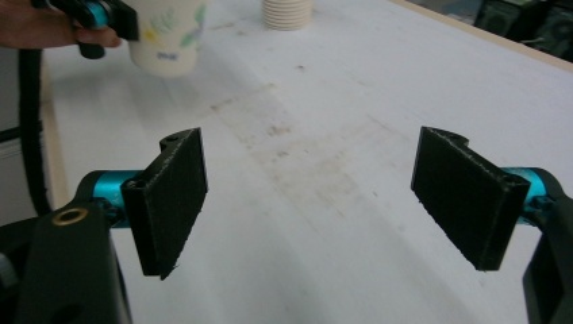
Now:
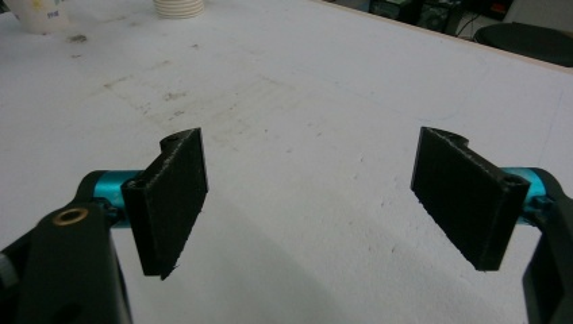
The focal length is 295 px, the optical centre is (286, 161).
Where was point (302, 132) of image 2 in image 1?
[417, 205]
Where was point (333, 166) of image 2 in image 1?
[454, 261]
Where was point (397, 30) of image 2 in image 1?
[540, 69]
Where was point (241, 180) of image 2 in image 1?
[346, 257]
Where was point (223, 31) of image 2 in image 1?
[330, 51]
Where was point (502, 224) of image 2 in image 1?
on the gripper
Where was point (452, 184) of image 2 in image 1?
on the gripper
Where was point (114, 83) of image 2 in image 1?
[220, 105]
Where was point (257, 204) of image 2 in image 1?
[364, 295]
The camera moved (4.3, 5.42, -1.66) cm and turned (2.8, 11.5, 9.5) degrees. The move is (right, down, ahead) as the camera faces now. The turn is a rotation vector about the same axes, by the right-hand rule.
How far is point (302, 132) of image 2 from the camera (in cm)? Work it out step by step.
Same point in image 1: (417, 205)
Lens distortion: small
Corrected for the turn = (417, 205) rotated by (-2.8, -11.5, -9.5) degrees = (358, 200)
Shift in y = 200 - 132 = 68 px
Pixels from centre = 200 - 161 = 39 px
Depth = (focal length * move down - pixels from centre * move ahead) / shift = (295 * 5.42 - 39 * (-1.66)) / 68 = (1598.9 - (-64.74)) / 68 = 1663.64 / 68 = 24.5 cm
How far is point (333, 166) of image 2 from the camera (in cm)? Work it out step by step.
Same point in image 1: (454, 261)
Lens distortion: small
Corrected for the turn = (454, 261) rotated by (-2.8, -11.5, -9.5) degrees = (399, 245)
Shift in y = 245 - 166 = 79 px
Pixels from centre = 245 - 161 = 84 px
Depth = (focal length * move down - pixels from centre * move ahead) / shift = (295 * 5.42 - 84 * (-1.66)) / 79 = (1598.9 - (-139.44)) / 79 = 1738.34 / 79 = 22.0 cm
